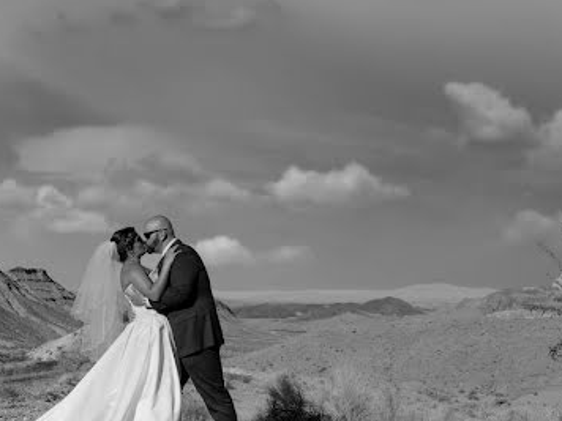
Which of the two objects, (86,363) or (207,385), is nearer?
(207,385)

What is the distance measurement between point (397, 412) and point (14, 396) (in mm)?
7475

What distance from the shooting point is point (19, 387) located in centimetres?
2255

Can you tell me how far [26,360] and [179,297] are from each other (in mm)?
25869

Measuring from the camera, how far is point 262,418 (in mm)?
14140

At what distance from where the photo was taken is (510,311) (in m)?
46.5

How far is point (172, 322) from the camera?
10.8m

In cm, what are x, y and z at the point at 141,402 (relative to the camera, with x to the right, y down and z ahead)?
(-141, 191, 1064)

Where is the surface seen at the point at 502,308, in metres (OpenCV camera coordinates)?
(10.41, 4.55, 51.56)

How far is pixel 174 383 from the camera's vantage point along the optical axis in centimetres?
1076

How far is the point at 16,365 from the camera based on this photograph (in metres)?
32.3

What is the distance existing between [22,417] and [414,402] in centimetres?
926

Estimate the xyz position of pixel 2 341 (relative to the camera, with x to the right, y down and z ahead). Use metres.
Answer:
(-20.08, 9.42, 75.56)

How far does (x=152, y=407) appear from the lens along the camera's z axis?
1063 centimetres

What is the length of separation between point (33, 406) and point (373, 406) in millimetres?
5519

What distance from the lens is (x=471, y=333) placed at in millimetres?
40639

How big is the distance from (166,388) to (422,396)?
17268mm

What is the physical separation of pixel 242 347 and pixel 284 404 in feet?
134

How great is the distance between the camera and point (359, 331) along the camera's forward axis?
143 feet
